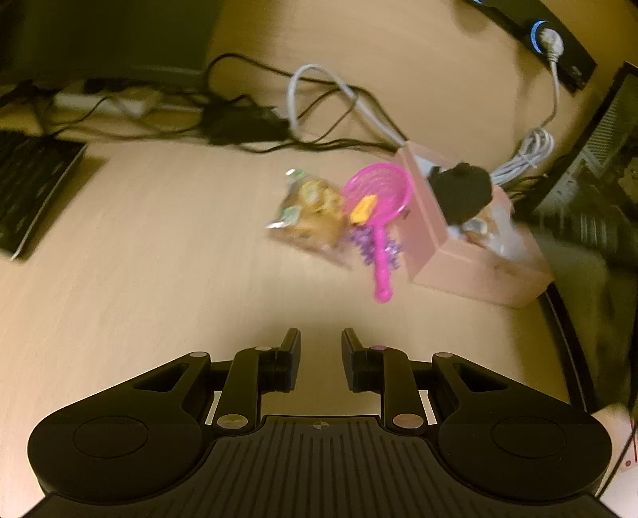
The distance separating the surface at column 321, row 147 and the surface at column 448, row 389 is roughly 39.1 centimetres.
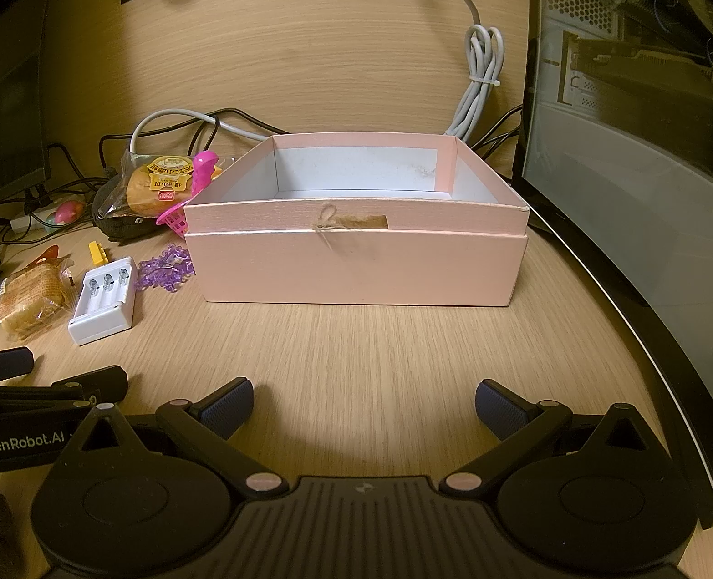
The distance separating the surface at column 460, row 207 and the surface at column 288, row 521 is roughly 16.9 centimetres.
